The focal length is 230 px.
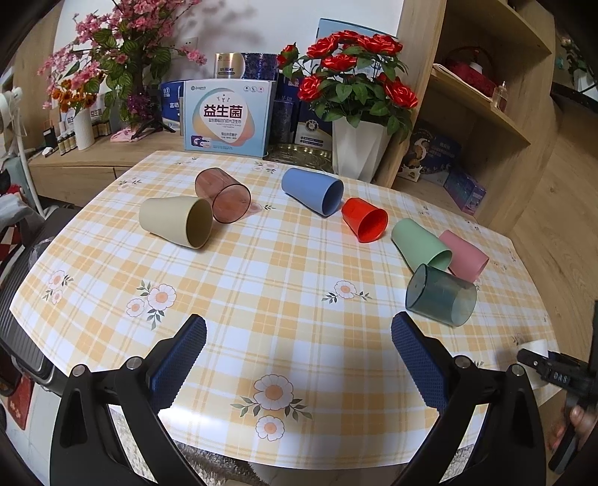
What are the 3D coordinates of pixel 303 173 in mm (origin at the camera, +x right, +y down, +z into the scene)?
(11, -139, 409)

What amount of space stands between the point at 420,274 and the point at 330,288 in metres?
0.12

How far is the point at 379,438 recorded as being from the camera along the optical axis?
162 millimetres

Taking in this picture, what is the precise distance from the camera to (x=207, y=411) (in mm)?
164

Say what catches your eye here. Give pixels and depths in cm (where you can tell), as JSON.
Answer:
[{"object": "wooden shelf", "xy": [478, 104]}, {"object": "white cup", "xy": [536, 346]}, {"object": "yellow checked cloth", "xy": [262, 284], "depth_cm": 28.6}]

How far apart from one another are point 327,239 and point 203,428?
318mm

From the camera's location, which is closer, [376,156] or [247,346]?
[247,346]

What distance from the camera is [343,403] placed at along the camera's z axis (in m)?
0.19

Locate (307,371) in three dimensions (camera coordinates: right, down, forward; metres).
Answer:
(0.010, 0.126, 0.214)

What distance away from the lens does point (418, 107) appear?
40.5 centimetres

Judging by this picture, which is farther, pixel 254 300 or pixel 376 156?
pixel 376 156

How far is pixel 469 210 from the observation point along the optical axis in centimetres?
65.2

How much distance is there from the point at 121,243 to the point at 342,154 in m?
0.53

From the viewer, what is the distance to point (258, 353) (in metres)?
0.22

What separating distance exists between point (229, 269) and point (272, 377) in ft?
0.49

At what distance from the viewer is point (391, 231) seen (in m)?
0.42

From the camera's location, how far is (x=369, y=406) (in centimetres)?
19.0

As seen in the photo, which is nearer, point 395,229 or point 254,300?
point 254,300
